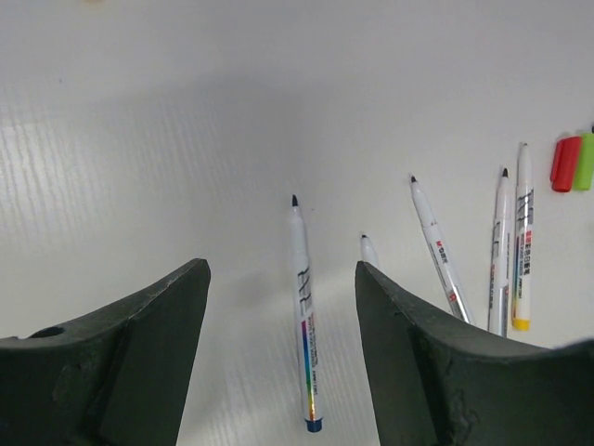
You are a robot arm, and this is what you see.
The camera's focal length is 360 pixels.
Question: Is the horizontal gap from the pen located at (450, 282) to the right edge bigger than half the image width?
Options: yes | no
Answer: no

Question: Hit the pen located at (450, 282) sideways toward the nearest side edge of the frame. Which way is that, left or right?
Options: left | right
Answer: right

